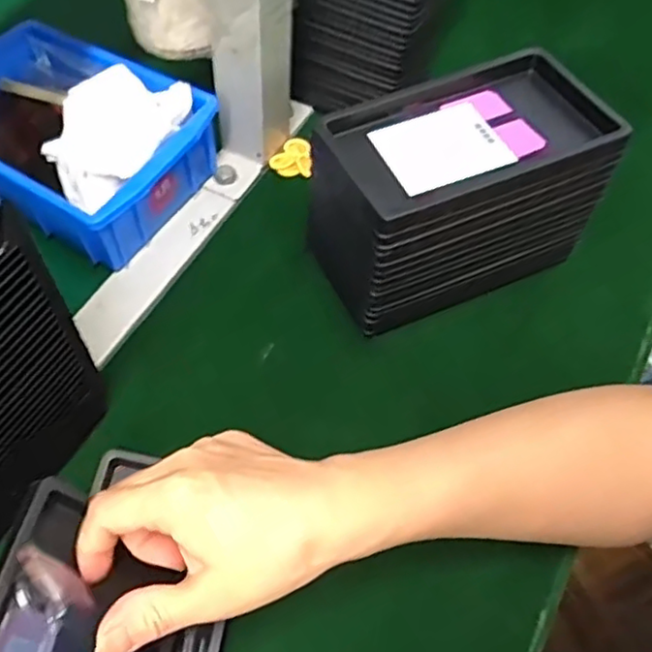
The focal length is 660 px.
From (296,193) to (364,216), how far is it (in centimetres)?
14.4

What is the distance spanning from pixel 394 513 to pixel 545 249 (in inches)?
9.03

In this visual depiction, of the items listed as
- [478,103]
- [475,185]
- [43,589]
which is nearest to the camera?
[43,589]

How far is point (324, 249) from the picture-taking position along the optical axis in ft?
1.488

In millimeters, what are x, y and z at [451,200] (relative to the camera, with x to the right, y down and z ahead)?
(69, -70, 383)

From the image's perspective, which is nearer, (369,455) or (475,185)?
(369,455)

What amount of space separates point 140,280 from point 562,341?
0.951ft

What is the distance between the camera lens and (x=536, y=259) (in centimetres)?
45.2

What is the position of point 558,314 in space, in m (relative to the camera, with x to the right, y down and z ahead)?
(0.153, -0.007, 0.463)

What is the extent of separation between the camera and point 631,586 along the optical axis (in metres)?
0.493

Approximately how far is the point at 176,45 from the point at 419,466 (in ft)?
1.078

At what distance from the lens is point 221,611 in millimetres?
273

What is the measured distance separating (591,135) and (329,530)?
28.8cm

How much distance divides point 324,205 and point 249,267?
8.4 centimetres

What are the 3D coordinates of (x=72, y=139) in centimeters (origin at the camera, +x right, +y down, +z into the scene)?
(-18.5, -13.5, 47.2)

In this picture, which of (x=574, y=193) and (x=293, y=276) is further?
(x=293, y=276)

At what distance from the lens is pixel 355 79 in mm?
534

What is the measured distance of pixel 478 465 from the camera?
1.060 ft

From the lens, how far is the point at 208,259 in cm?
48.3

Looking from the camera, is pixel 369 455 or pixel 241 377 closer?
pixel 369 455

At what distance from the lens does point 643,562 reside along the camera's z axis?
1.539 ft

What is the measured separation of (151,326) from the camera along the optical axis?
0.449 metres

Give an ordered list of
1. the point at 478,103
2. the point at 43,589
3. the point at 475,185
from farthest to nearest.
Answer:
the point at 478,103 → the point at 475,185 → the point at 43,589
